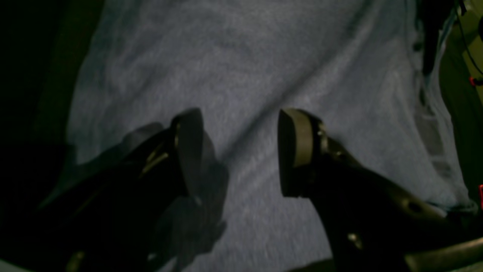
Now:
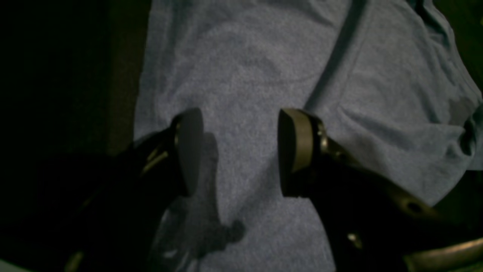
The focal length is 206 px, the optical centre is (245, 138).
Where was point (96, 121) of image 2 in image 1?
[25, 75]
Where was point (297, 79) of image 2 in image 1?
[275, 71]
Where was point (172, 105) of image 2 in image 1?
[129, 72]
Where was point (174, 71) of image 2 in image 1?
[137, 36]
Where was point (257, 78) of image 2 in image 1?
[233, 62]
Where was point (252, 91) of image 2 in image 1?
[225, 74]
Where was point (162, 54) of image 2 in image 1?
[125, 15]
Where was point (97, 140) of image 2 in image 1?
[21, 98]
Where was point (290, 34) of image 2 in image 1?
[273, 25]
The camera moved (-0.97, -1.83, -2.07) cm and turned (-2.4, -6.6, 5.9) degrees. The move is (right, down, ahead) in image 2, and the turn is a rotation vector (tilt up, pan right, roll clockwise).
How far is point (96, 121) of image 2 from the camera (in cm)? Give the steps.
Same point in image 1: (25, 75)
Lens distortion: too large to triangulate
Depth by eye ≈ 16.2 cm
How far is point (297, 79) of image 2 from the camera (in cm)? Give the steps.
Same point in image 1: (275, 71)
Lens distortion: small
Corrected for the turn = (275, 71) rotated by (2.4, 6.6, -5.9) degrees = (293, 56)
Parallax in y = 56 − 79 = -23 px
Pixels from centre = 56 − 138 = -82 px
Depth = (focal length × move down − pixels from centre × move ahead) / parallax = (206 × (-1.83) − (-82) × (-2.07)) / (-23) = (-376.98 − 169.74) / (-23) = -546.72 / (-23) = 23.8 cm
